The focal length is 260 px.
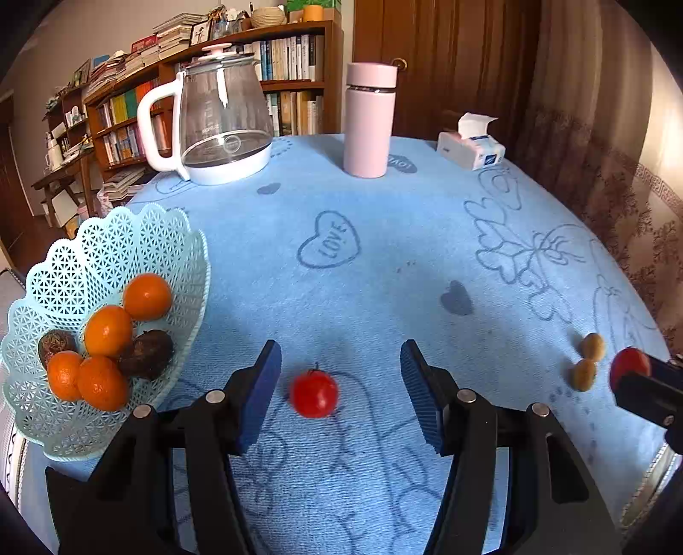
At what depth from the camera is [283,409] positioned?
0.137m

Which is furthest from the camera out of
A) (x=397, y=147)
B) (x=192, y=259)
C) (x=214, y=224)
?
(x=397, y=147)

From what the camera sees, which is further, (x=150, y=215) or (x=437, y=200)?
(x=437, y=200)

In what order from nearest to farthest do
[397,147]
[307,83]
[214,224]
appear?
[214,224] < [397,147] < [307,83]

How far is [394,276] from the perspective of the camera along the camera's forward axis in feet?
0.711

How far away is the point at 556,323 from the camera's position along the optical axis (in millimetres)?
182

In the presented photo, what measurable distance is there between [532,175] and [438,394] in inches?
42.76

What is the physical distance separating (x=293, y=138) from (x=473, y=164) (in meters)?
0.335

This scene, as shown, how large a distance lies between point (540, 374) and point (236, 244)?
0.286 meters

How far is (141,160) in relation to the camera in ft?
3.633

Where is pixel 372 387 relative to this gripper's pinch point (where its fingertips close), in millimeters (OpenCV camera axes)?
(20, 31, 20)

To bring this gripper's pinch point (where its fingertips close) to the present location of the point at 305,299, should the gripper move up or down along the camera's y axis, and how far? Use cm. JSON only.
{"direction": "up", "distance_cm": 2.0}

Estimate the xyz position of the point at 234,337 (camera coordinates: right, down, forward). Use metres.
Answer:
(-0.072, 0.040, 0.168)

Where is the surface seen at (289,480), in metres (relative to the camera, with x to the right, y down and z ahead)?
(-0.026, 0.105, 0.106)

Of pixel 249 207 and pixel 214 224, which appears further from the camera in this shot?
pixel 249 207

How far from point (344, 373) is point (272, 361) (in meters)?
0.062

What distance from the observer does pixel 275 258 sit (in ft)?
0.732

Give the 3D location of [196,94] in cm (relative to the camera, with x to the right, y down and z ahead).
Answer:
(-18.6, -24.2, 24.2)

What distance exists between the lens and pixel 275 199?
287 millimetres

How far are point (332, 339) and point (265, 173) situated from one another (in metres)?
0.271

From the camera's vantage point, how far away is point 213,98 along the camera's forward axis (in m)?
0.255

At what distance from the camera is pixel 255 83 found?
0.926ft

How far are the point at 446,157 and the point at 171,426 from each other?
53.0 cm

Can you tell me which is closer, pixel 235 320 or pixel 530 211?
pixel 235 320

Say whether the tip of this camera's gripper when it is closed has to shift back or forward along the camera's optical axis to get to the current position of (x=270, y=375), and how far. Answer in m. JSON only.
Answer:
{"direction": "back", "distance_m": 0.026}

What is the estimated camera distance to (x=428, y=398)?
0.081 meters

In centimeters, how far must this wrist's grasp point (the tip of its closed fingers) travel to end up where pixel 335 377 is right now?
3.5
